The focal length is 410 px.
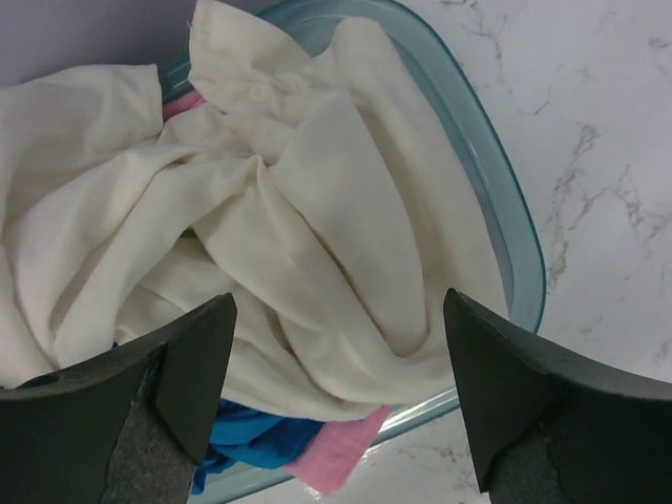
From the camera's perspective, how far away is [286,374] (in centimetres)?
19.3

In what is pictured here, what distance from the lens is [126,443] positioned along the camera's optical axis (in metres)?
0.08

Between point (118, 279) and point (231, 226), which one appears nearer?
point (118, 279)

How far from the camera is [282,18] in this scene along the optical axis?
23.0 cm

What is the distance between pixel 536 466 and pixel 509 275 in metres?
0.16

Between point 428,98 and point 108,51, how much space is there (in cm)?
20.5

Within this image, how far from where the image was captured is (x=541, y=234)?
0.30 m

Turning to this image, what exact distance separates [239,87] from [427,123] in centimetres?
10.8

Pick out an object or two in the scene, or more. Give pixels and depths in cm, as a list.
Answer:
- basket (508, 243): 22.6 cm
- cream shirt (315, 210): 17.1 cm

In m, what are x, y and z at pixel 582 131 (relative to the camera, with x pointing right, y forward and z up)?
(0.171, 0.290, 0.087)

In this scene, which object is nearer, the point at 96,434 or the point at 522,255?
the point at 96,434

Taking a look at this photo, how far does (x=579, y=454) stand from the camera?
0.218 ft

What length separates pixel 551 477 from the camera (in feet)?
0.25

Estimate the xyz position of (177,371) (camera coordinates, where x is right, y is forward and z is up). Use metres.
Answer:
(-0.040, 0.099, -0.029)

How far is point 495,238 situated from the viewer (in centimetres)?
23.2

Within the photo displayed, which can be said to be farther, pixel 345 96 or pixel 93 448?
pixel 345 96

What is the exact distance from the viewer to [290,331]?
19.9 centimetres

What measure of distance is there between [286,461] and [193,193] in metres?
0.16
